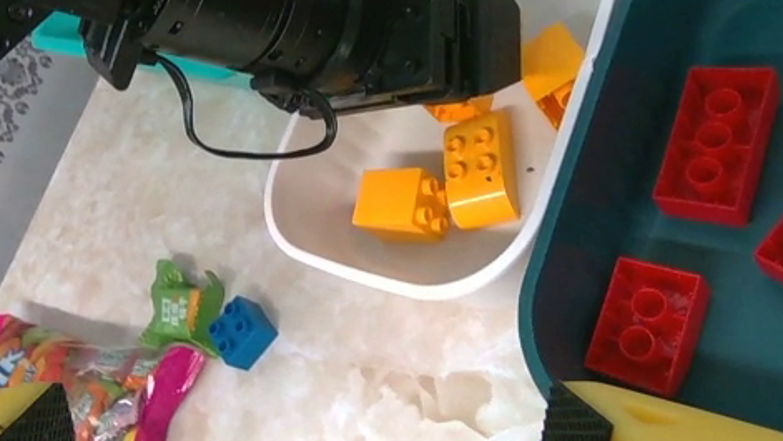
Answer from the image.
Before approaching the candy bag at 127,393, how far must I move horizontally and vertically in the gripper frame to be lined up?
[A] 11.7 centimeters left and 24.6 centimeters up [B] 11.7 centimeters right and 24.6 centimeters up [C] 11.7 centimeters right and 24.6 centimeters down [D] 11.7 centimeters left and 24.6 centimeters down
D
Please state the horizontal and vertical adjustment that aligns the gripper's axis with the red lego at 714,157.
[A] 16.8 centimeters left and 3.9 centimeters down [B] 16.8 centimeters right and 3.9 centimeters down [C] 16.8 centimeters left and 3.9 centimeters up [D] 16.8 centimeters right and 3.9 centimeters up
B
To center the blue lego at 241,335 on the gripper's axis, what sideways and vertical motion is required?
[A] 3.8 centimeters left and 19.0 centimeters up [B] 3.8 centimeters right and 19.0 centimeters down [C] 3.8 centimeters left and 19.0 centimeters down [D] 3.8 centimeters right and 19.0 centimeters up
C
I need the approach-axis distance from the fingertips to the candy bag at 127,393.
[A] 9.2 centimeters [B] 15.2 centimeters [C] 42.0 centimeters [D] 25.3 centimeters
D
